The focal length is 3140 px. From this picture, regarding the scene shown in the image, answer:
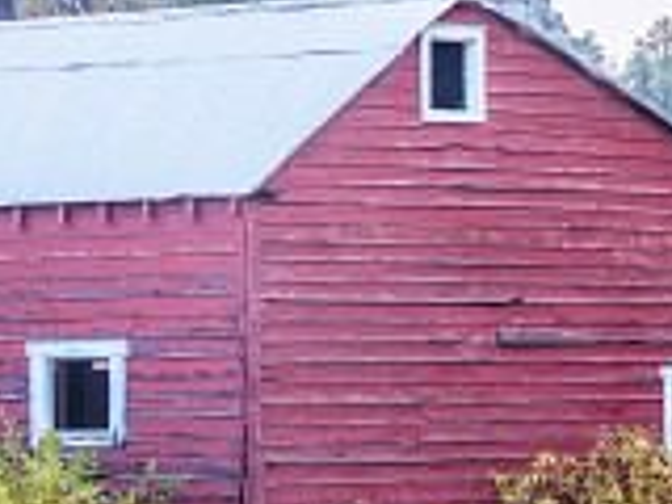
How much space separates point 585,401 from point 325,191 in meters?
3.52

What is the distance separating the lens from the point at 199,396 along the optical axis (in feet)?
95.1

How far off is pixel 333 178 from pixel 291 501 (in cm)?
301

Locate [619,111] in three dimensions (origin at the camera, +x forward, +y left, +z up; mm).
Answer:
(30967, -2797, 1395)

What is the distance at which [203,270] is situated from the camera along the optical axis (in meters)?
29.0

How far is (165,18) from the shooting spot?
33.3 m

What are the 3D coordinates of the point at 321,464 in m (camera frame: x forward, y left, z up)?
(29.00, 0.13, -1.95)

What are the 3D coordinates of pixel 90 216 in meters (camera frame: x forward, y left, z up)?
(29.67, 2.27, 0.33)

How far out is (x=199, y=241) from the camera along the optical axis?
95.1 feet

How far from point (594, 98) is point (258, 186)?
411cm

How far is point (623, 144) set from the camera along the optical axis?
31.0m

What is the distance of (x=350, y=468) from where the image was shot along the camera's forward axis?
29.1 metres

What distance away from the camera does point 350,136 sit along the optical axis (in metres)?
29.4

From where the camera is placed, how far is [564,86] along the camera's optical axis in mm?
30738

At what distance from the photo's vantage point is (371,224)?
2942 centimetres
